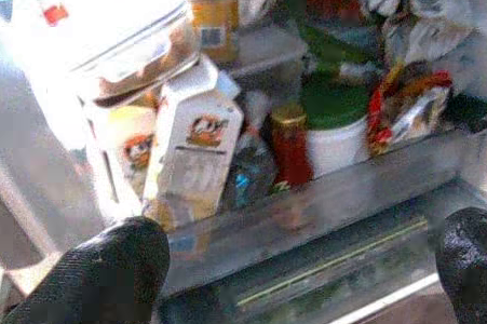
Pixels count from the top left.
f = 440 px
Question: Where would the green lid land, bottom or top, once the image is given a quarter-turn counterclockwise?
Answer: top

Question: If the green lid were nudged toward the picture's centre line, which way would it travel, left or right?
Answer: left

